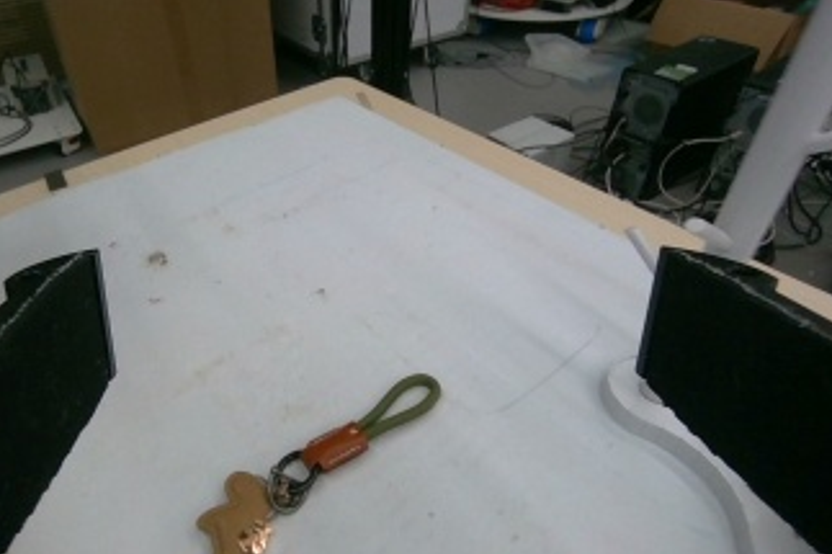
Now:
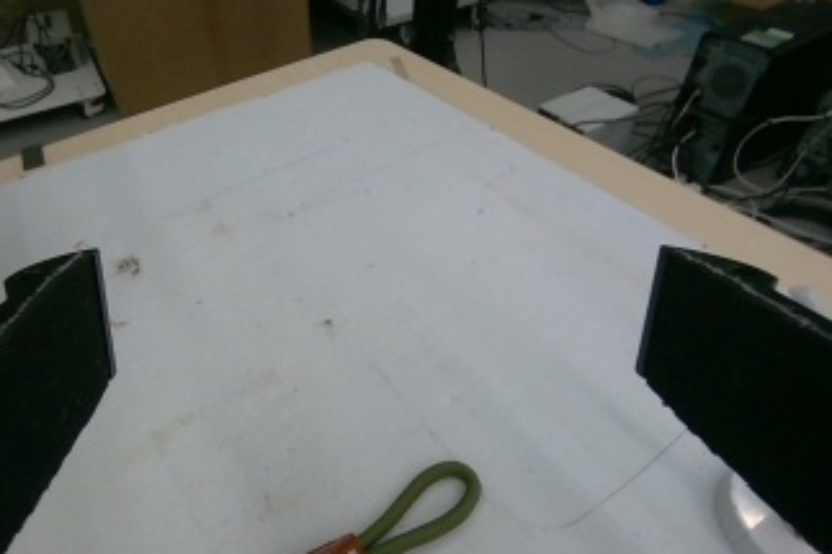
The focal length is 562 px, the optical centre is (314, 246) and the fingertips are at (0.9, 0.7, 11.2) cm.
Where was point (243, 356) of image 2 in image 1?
[258, 317]
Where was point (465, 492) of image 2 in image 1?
[429, 392]
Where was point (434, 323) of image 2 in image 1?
[402, 288]
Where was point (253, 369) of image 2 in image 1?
[267, 326]
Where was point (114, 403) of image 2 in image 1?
[162, 353]
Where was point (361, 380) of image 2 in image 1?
[350, 328]
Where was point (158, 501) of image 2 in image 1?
[205, 414]
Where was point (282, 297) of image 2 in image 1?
[284, 275]
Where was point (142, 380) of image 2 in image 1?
[181, 337]
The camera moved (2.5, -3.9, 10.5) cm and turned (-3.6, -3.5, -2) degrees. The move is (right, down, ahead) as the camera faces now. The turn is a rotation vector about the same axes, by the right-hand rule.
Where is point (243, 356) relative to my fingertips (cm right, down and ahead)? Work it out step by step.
In image 1: (258, 317)
Lens distortion: small
With the camera's turn undone = (258, 317) rotated by (3.6, 3.5, 2) degrees = (291, 280)
Shift in y = 280 − 356 = -76 px
Pixels from centre = 280 − 246 = 34 px
Depth = (focal length × move down − pixels from centre × move ahead) ÷ shift = (562 × (-3.9) − 34 × 10.5) ÷ (-76) = (-2191.8 − 357) ÷ (-76) = -2548.8 ÷ (-76) = 33.5 cm
Right of the camera = (x − centre x) × depth ÷ focal length = (243 − 314) × 33.5 ÷ 562 = -4.2 cm
Down from the camera = (y − centre y) × depth ÷ focal length = (356 − 246) × 33.5 ÷ 562 = 6.6 cm
From the fingertips = (right, down, depth) − fingertips = (-4.2, 6.6, 33.5) − (0.9, 0.7, 11.2) = (-5.1, 5.9, 22.3) cm
If I closed now, would that point be between the fingertips? no
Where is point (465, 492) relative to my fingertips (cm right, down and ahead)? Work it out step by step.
In image 1: (429, 392)
Lens distortion: small
With the camera's turn undone = (429, 392) rotated by (3.6, 3.5, 2) degrees = (459, 361)
Shift in y = 361 − 492 = -131 px
Pixels from centre = 361 − 246 = 115 px
Depth = (focal length × move down − pixels from centre × move ahead) ÷ shift = (562 × (-3.9) − 115 × 10.5) ÷ (-131) = (-2191.8 − 1207.5) ÷ (-131) = -3399.3 ÷ (-131) = 25.9 cm
Right of the camera = (x − centre x) × depth ÷ focal length = (465 − 314) × 25.9 ÷ 562 = 7.0 cm
Down from the camera = (y − centre y) × depth ÷ focal length = (492 − 246) × 25.9 ÷ 562 = 11.3 cm
From the fingertips = (right, down, depth) − fingertips = (7.0, 11.3, 25.9) − (0.9, 0.7, 11.2) = (6.1, 10.6, 14.7) cm
If I closed now, would that point be between the fingertips? no
